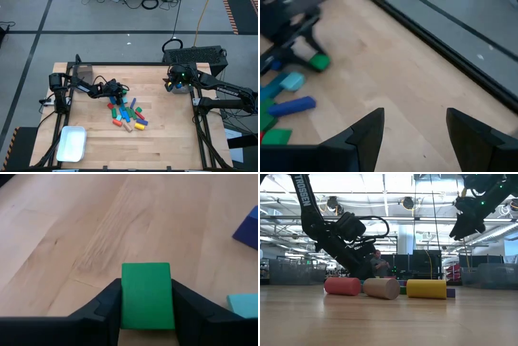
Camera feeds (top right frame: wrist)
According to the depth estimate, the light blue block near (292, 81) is 12.2 inches from the camera.
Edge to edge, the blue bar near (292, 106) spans 0.9 inches.
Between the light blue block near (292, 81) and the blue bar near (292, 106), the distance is 2.3 inches.
